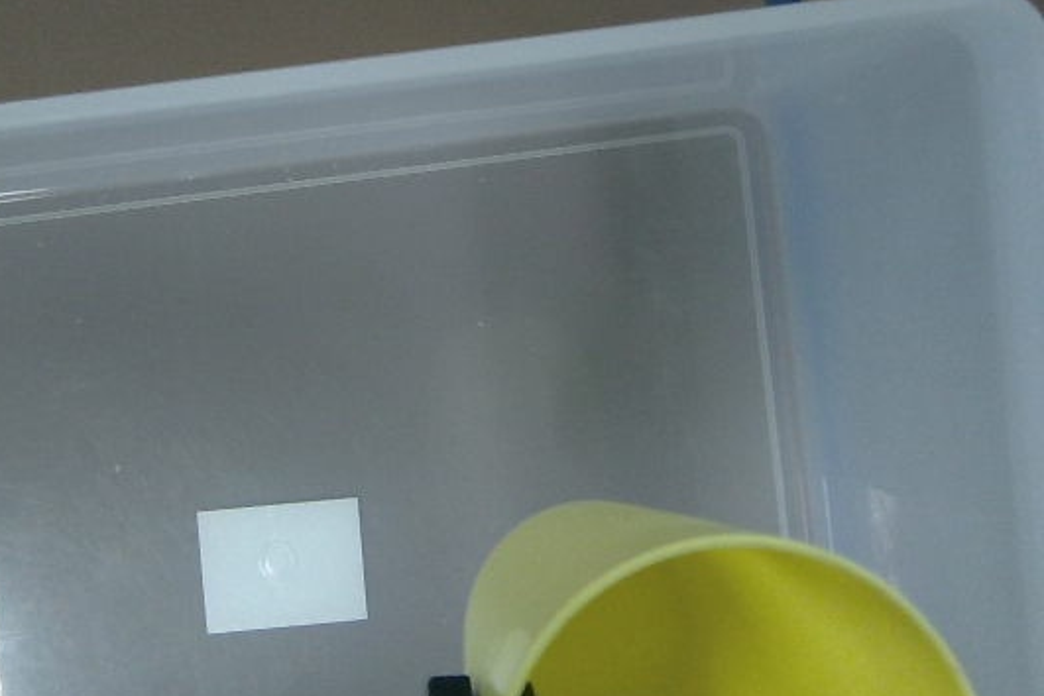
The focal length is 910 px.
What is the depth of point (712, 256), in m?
0.26
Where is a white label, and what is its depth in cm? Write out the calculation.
Location: (282, 565)
Edges: (200, 573), (363, 558)
Span in the image = √((363 - 200)² + (573 - 558)²) = 164 px
Physical span ≈ 4.6 cm
Depth = focal length × physical span / span in the image = 910 × 4.6 / 164 = 25.5 cm
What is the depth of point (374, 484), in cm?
25.8
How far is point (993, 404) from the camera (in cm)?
19.0
